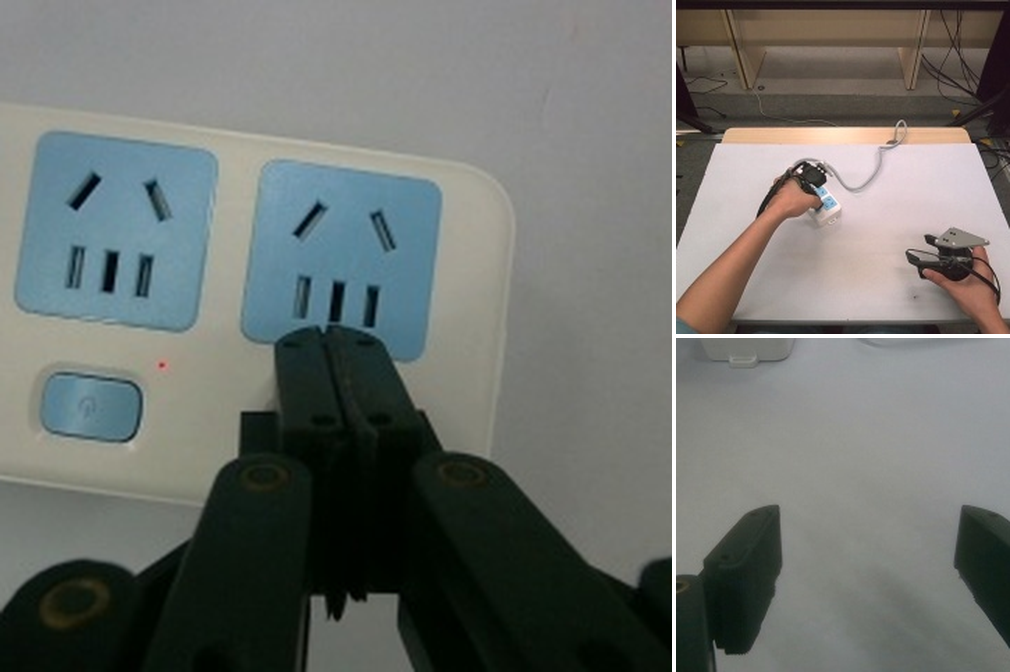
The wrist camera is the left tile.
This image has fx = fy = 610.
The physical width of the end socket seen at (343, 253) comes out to 3.4 centimeters.
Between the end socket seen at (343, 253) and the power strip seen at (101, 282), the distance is 4.5 centimeters.
